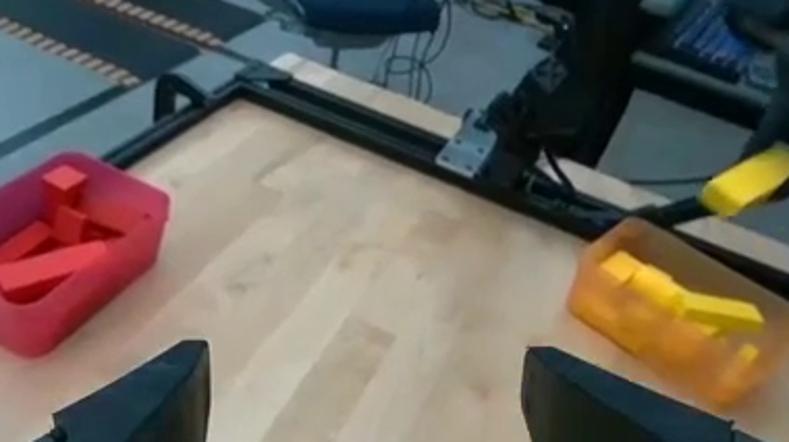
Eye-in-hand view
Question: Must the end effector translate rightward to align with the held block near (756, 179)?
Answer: yes

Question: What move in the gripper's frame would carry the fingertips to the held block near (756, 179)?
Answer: right 275 mm, then down 38 mm, then forward 319 mm

